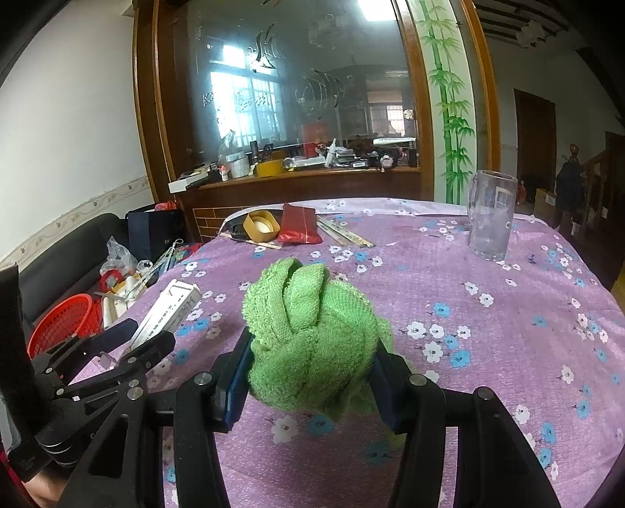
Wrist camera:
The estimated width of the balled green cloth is 2.1 inches.
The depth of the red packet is 19.3 inches.
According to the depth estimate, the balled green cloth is 3.6 inches from the camera.
